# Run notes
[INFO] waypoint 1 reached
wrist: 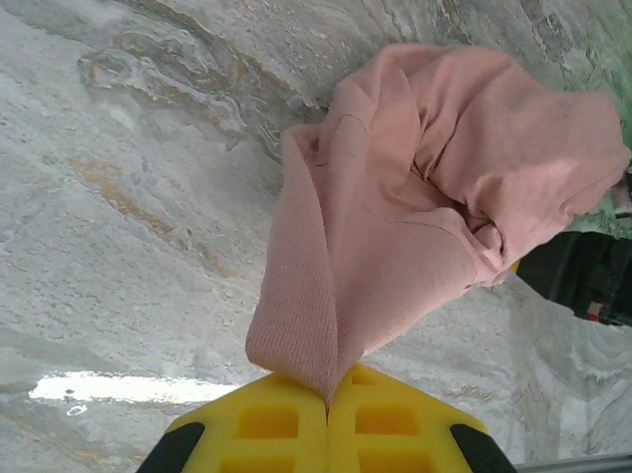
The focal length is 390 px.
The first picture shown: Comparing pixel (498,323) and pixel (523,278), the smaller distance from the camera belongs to pixel (523,278).
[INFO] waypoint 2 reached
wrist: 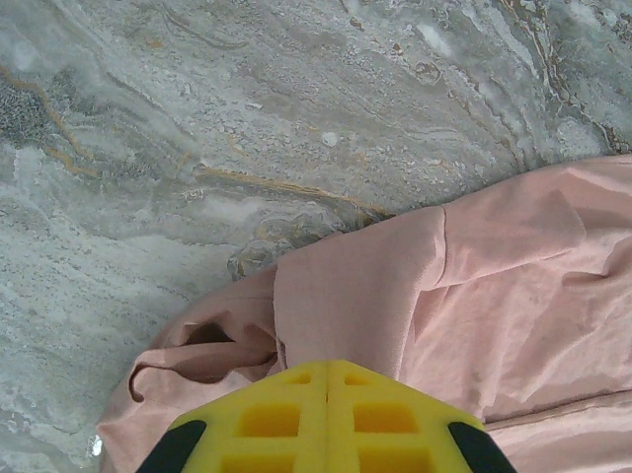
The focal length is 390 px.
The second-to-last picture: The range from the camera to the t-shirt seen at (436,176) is 30.8 cm.
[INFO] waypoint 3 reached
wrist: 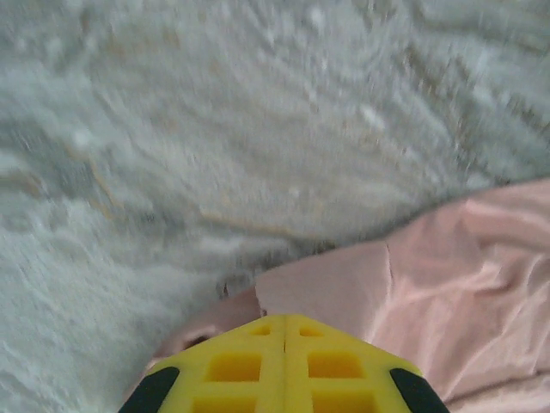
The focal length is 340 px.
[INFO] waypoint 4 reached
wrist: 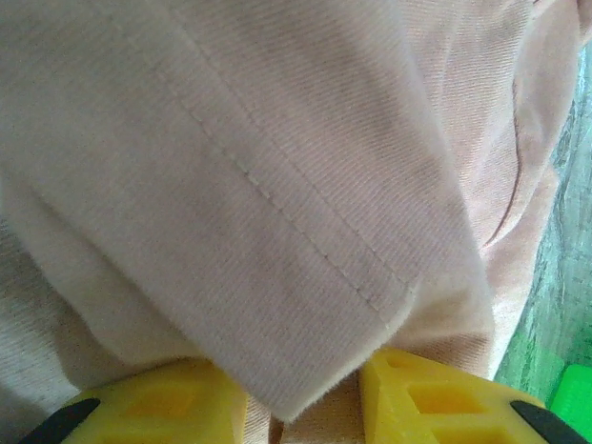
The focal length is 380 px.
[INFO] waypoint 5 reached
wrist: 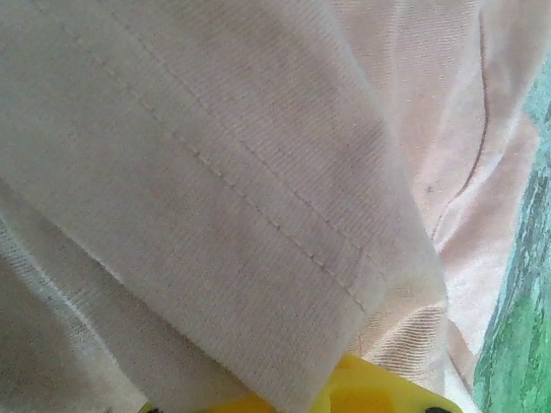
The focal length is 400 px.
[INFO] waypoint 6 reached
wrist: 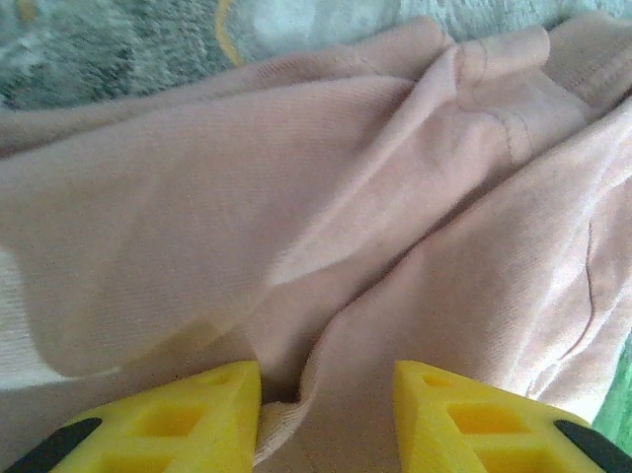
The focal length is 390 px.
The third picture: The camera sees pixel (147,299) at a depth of 26.6 cm.
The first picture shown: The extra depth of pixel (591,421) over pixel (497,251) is 23.8 cm.
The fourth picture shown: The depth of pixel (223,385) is 7.0 cm.
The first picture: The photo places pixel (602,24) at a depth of 45.4 cm.
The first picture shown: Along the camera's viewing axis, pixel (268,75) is 28.2 cm out.
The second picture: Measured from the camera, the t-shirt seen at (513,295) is 31.1 cm away.
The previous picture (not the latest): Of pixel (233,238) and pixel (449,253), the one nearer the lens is pixel (233,238).
